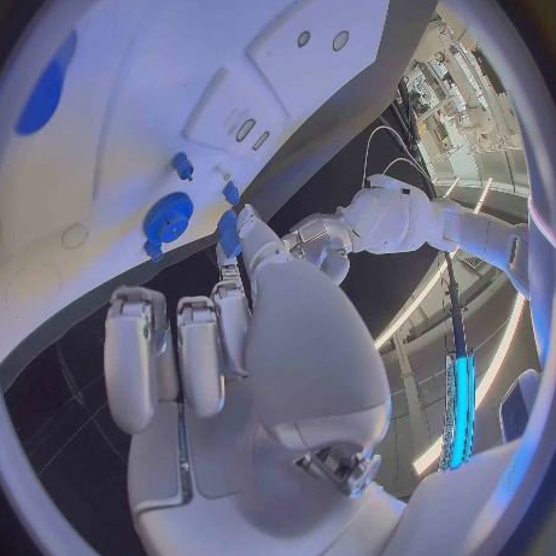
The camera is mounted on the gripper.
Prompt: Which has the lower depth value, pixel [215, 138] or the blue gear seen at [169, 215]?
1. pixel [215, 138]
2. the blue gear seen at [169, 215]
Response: 1. pixel [215, 138]

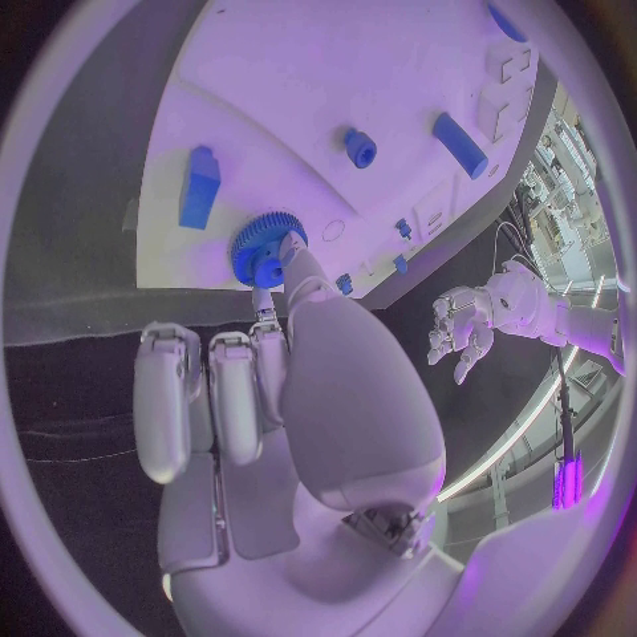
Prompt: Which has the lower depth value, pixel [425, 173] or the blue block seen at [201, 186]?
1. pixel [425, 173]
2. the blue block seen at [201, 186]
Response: 2. the blue block seen at [201, 186]

